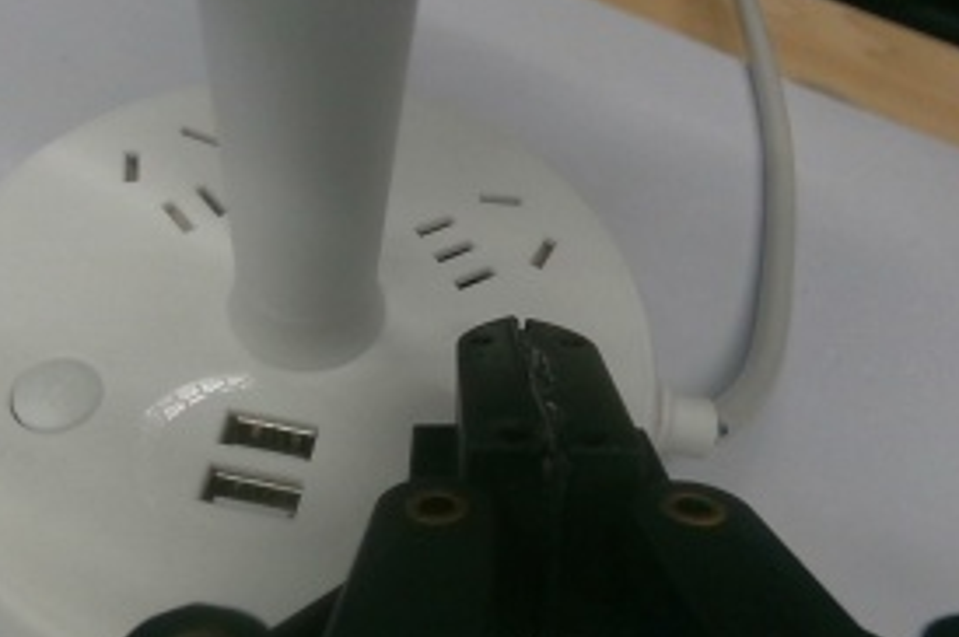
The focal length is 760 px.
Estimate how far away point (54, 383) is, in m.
0.108
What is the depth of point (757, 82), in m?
0.221
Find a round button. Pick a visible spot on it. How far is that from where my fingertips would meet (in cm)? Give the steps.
Where the fingertips would meet: at (503, 393), depth: about 11.2 cm
Round button: at (54, 390), depth: about 10.7 cm
Ahead = object depth - fingertip depth = 10.7 - 11.2 = -0.5 cm
Right of the fingertips: about -6.4 cm
Down from the fingertips: about -0.1 cm
Straight-line distance = sqrt(ahead^2 + right^2 + down^2) = sqrt((-0.5)^2 + (-6.4)^2 + (-0.1)^2) = 6.4 cm
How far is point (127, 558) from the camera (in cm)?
9.7
